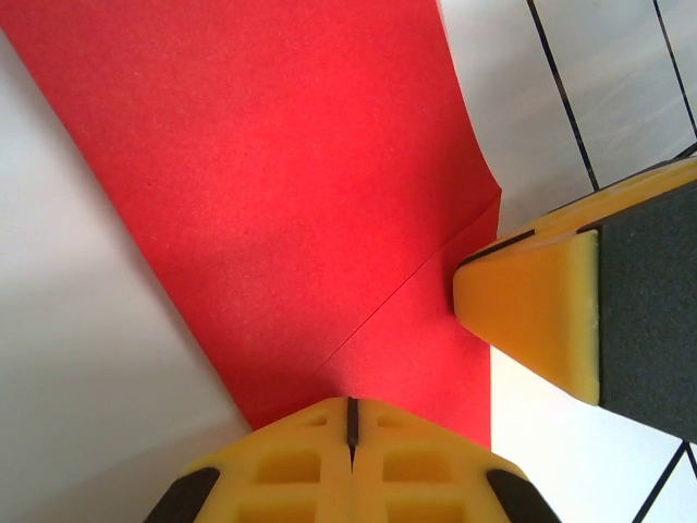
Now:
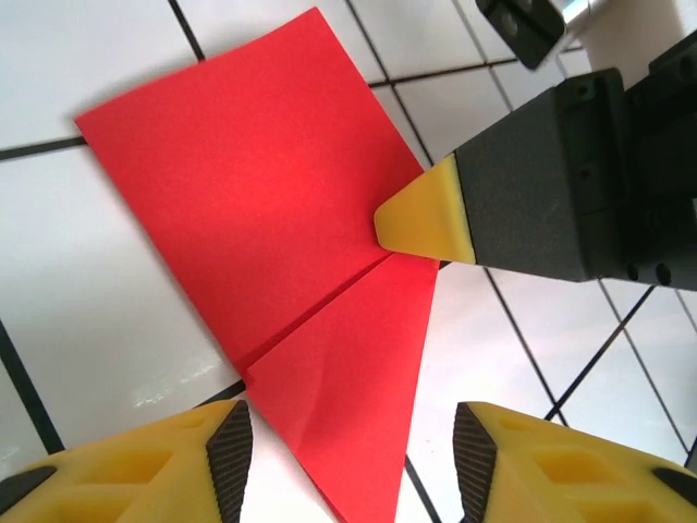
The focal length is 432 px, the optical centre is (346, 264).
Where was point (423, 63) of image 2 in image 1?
out of view
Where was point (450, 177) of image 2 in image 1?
moved
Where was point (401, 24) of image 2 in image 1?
out of view
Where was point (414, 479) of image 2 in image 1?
out of view
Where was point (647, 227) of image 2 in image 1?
out of view
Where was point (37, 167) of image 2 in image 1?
out of view
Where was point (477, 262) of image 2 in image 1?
moved
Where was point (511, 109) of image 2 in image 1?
[659, 14]
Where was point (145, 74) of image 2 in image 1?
out of view
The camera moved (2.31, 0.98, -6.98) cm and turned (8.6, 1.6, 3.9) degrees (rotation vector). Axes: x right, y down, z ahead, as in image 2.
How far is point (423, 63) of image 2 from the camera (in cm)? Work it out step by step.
Same point in image 1: out of view, so can't triangulate
Depth by eye ≈ 25.6 cm
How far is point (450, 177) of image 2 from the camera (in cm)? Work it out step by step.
Same point in image 1: it moved, so can't triangulate
Depth by eye ≈ 13.3 cm
